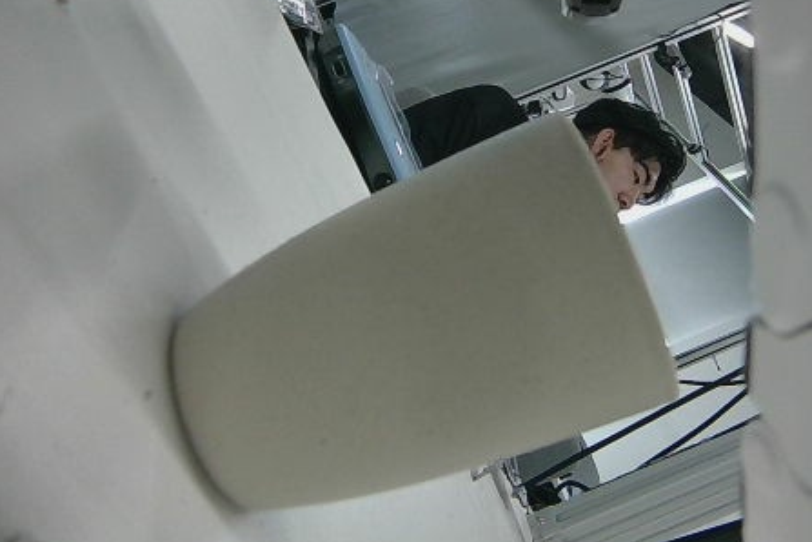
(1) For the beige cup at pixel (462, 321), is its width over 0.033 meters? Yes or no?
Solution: Yes
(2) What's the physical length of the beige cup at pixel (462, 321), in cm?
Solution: About 10.9 centimeters, I think.
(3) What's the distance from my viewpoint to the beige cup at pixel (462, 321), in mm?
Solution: That's 181 millimeters.
